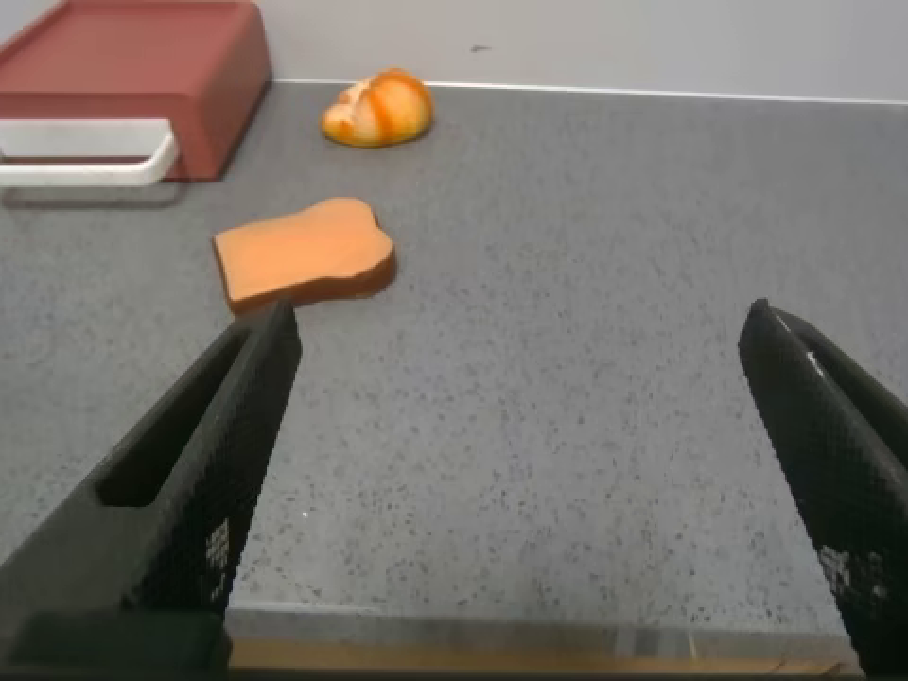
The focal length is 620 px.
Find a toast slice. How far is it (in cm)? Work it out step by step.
Location: (305, 254)
Opposite edges: (219, 266), (389, 240)
Size in pixels = √((389 - 219)² + (266 - 240)²) = 172 px
Physical size ≈ 11.7 cm
Depth = focal length · physical size / size in pixels = 620 · 11.7 / 172 = 42.2 cm
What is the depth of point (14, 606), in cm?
6.2
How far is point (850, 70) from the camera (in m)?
0.638
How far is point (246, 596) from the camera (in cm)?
28.4
